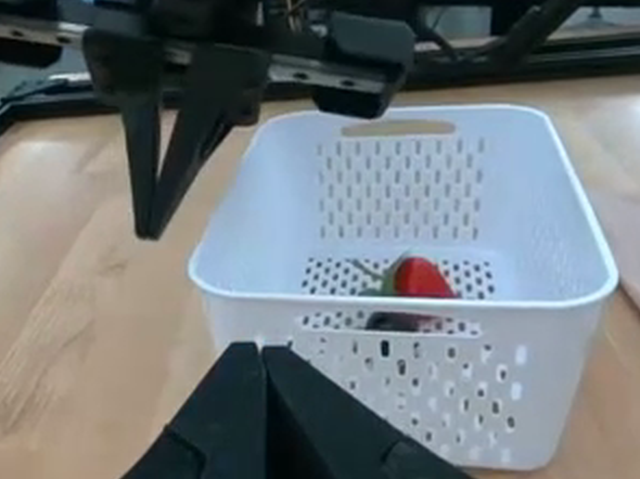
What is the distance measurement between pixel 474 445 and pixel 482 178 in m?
0.175

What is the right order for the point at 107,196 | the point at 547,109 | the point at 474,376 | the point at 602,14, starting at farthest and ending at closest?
the point at 602,14, the point at 547,109, the point at 107,196, the point at 474,376

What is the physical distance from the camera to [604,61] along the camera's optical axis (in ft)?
2.239

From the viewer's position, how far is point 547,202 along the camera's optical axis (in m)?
0.358

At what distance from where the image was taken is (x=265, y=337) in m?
0.245

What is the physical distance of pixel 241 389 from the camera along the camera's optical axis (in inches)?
3.45

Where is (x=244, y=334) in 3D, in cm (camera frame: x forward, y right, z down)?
(24.5, -2.7, 3.4)

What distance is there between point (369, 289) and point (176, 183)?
0.496ft

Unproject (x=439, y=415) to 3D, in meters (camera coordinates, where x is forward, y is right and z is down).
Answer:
(0.261, 0.042, 0.063)

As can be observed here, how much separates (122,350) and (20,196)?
0.243 meters

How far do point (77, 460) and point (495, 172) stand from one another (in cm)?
26.2

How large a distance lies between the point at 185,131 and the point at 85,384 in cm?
14.1

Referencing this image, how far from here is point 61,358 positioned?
0.345 meters

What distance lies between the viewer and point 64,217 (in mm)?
490

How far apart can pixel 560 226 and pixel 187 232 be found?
23.1 cm

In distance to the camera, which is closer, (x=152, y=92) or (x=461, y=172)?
(x=152, y=92)

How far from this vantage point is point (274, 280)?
36.6 centimetres

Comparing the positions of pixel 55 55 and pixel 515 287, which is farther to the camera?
pixel 515 287

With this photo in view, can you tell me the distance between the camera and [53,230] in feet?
1.551

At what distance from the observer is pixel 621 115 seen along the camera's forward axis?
0.594 m

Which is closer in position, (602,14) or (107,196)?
(107,196)

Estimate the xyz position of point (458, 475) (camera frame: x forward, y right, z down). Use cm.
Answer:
(6.9, 1.3, 2.3)

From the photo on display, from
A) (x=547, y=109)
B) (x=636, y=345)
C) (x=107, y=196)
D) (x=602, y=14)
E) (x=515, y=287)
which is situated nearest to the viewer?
(x=636, y=345)
